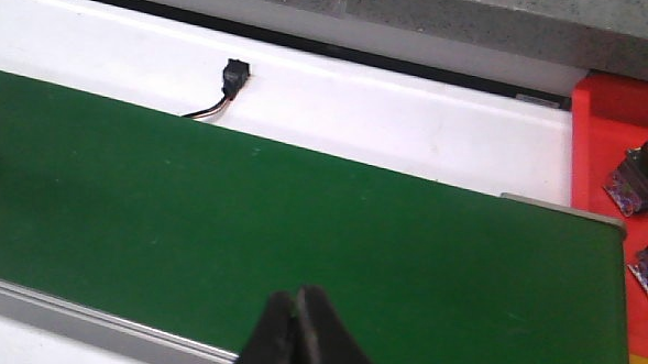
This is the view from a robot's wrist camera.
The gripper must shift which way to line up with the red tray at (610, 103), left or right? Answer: Right
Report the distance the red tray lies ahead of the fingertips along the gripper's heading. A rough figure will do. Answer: About 0.36 metres
